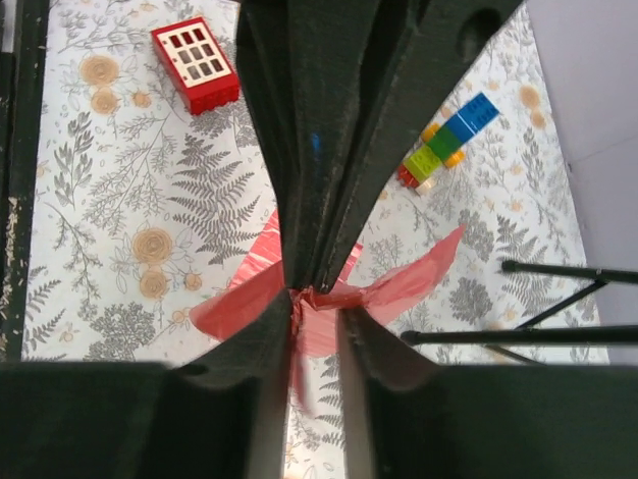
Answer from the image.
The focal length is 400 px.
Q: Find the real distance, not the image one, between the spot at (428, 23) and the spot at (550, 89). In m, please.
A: 0.696 meters
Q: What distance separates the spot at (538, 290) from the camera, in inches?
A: 21.3 inches
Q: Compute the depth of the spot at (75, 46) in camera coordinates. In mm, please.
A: 455 millimeters
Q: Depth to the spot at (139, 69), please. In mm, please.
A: 468 millimeters
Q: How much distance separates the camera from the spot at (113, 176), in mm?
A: 430 millimeters
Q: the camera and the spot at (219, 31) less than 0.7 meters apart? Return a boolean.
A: true
